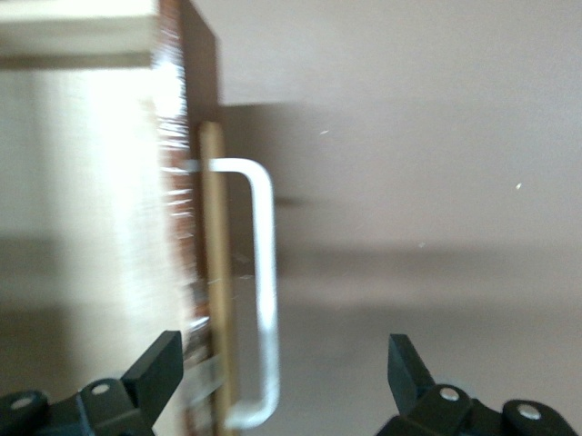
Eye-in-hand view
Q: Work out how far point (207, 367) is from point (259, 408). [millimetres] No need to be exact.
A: 53 millimeters
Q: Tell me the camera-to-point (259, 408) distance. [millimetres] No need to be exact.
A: 221 millimeters
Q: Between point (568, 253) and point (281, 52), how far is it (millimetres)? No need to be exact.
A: 331 millimeters
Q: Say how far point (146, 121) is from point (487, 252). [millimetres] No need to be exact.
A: 318 millimeters
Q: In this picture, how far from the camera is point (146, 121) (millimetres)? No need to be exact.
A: 231 millimeters
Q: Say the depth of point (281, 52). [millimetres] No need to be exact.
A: 328 millimeters
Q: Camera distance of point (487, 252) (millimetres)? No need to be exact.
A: 337 millimeters
